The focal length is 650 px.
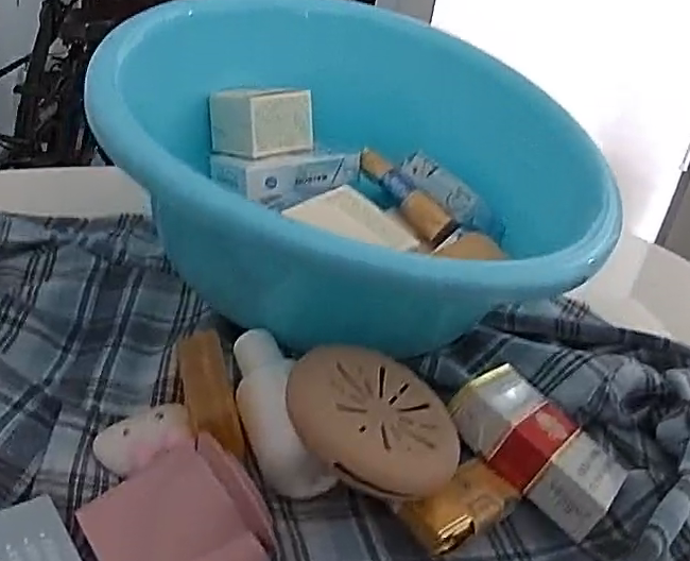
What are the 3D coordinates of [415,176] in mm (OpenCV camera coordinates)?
(50, -73, 454)

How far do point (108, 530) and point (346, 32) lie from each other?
1.275 feet

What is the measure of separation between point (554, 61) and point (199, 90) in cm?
150.7

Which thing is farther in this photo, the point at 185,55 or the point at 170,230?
the point at 185,55

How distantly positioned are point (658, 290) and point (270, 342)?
0.40 metres

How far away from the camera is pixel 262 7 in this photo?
0.44 metres

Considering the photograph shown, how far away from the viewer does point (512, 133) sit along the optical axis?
446mm

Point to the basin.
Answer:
[365,294]

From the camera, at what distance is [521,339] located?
1.335 ft

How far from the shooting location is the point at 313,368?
26.9 cm

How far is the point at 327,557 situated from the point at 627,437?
0.643 feet

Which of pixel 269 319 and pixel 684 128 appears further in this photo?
pixel 684 128

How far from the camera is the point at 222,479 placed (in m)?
0.22

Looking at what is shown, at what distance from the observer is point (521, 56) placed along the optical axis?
1.67m

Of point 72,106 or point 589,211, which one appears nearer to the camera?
point 589,211

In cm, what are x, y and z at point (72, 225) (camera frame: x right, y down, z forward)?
(-19.6, -4.6, 44.8)

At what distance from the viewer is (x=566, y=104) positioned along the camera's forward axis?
176.9 cm

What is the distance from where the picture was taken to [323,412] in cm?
24.7
